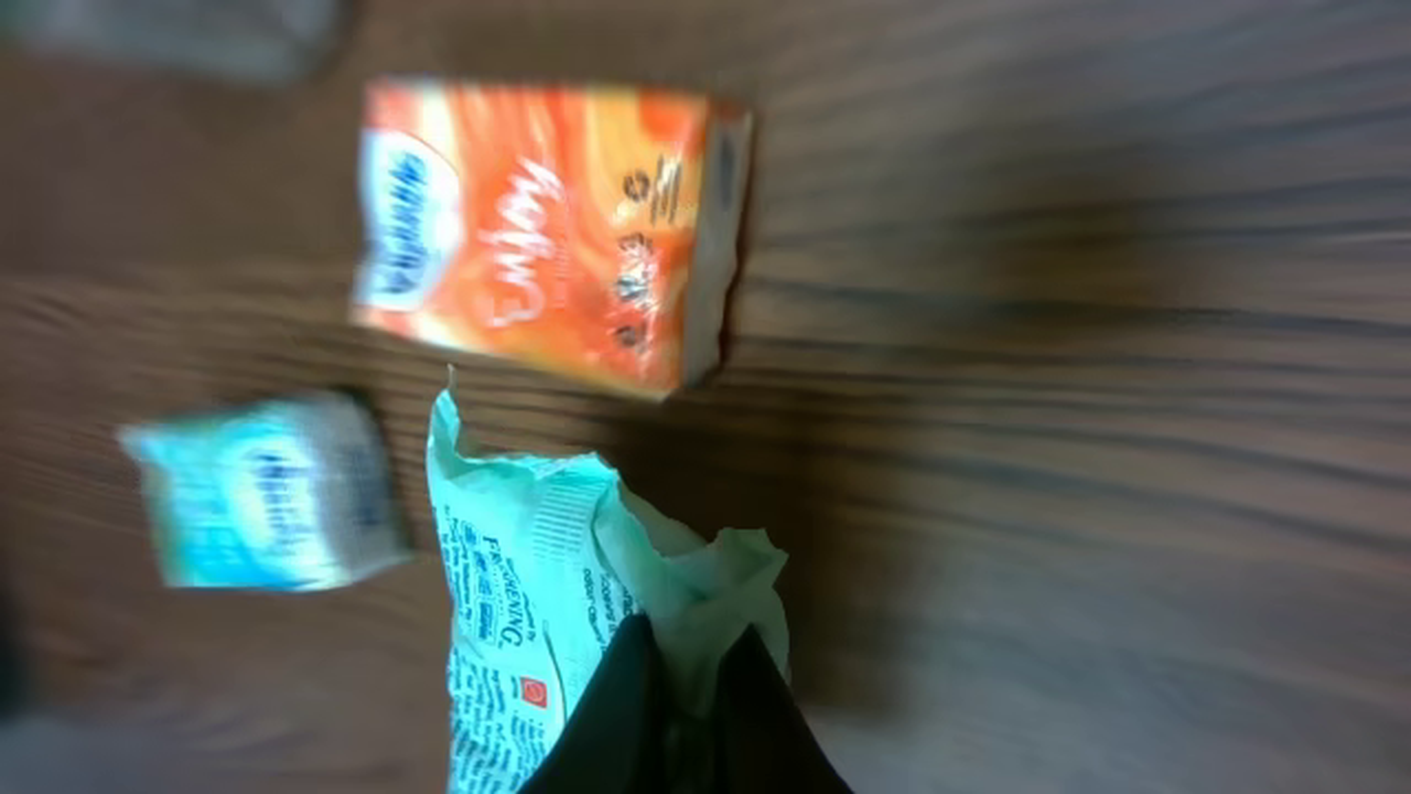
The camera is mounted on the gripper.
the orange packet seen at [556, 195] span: 0.076 metres
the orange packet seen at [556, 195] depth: 0.125 metres
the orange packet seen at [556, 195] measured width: 0.049 metres
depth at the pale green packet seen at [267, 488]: 0.184 metres
